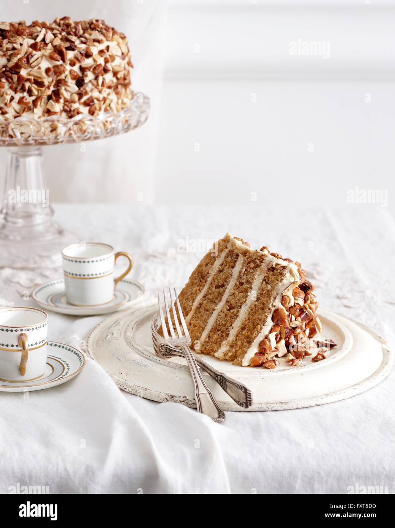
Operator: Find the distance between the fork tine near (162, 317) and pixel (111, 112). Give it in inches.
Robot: That's roughly 15.3 inches.
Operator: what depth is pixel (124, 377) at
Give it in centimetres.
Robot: The depth is 88.9 centimetres.
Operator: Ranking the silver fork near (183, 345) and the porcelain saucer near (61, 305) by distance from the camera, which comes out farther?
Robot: The porcelain saucer is further.
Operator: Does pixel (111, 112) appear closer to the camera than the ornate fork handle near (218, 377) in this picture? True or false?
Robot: false
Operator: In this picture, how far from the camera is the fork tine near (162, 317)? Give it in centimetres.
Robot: Roughly 94.6 centimetres.
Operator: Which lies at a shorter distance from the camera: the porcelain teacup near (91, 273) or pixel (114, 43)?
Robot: The porcelain teacup near (91, 273) sits closer.
